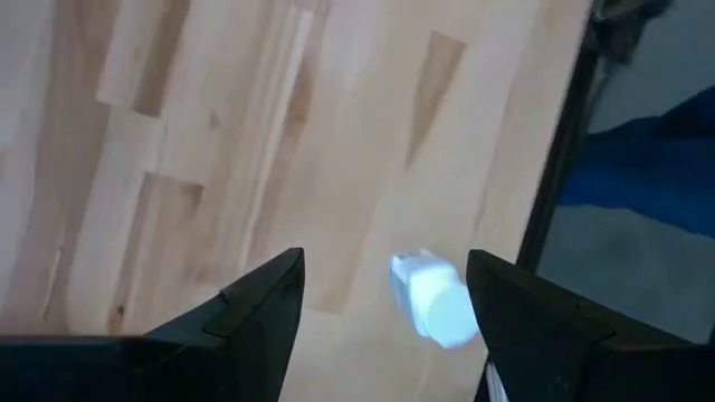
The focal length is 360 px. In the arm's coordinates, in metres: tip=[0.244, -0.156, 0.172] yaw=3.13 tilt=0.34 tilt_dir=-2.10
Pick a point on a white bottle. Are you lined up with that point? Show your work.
White bottle: at (432, 299)
Where the gripper would land: (333, 215)
Gap right in the image ~ 0.055 m
Gap up in the image ~ -0.047 m
Image right, in the arm's axes = (cos(yaw), sin(yaw)) = (cos(3.13), sin(3.13)) = (-1.000, 0.012)
Image up, in the arm's axes = (-sin(yaw), cos(yaw)) = (-0.012, -1.000)
Move = gap right * image right + gap up * image up = 0.055 * (-1.000, 0.012) + (-0.047) * (-0.012, -1.000) = (-0.054, 0.048) m
New position = tip + move = (0.244, -0.156) + (-0.054, 0.048) = (0.190, -0.108) m
Length of the move = sqrt((-0.054)**2 + 0.048**2) = 0.072 m
Lined up (within 0.02 m)? 0.072 >= 0.02, so no
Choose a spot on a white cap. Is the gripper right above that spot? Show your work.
White cap: at (450, 319)
Where the gripper would land: (333, 215)
Gap right in the image ~ 0.066 m
Gap up in the image ~ -0.061 m
Image right, in the arm's axes = (cos(yaw), sin(yaw)) = (cos(3.13), sin(3.13)) = (-1.000, 0.012)
Image up, in the arm's axes = (-sin(yaw), cos(yaw)) = (-0.012, -1.000)
Move = gap right * image right + gap up * image up = 0.066 * (-1.000, 0.012) + (-0.061) * (-0.012, -1.000) = (-0.065, 0.062) m
New position = tip + move = (0.244, -0.156) + (-0.065, 0.062) = (0.179, -0.094) m
Length of the move = sqrt((-0.065)**2 + 0.062**2) = 0.090 m
Lined up (within 0.02 m)? 0.090 >= 0.02, so no
